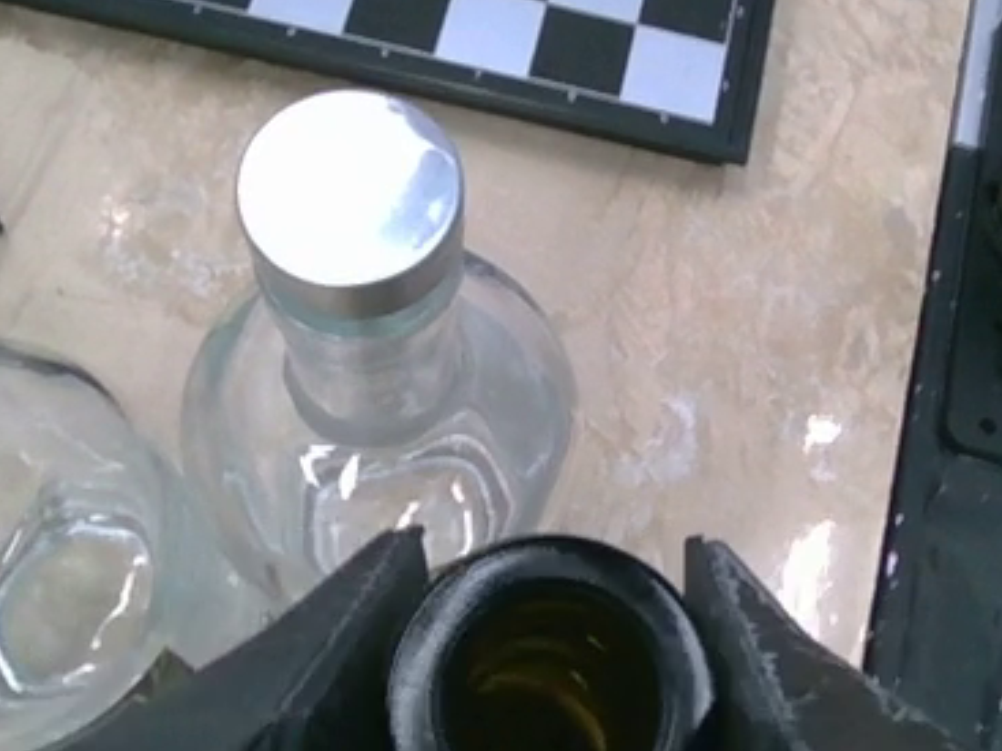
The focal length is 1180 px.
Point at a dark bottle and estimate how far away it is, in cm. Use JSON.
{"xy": [552, 711], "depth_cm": 12.2}
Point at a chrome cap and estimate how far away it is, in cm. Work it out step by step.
Position in the image: (353, 165)
Edge pixels: (350, 91), (350, 318)
Apparent size = 318 - 91 = 227 px
True size ≈ 3.4 cm
Distance = focal length * true size / apparent size = 1180 * 3.4 / 227 = 17.7 cm
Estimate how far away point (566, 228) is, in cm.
44.3
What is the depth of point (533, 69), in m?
0.443
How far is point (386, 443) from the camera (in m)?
0.224
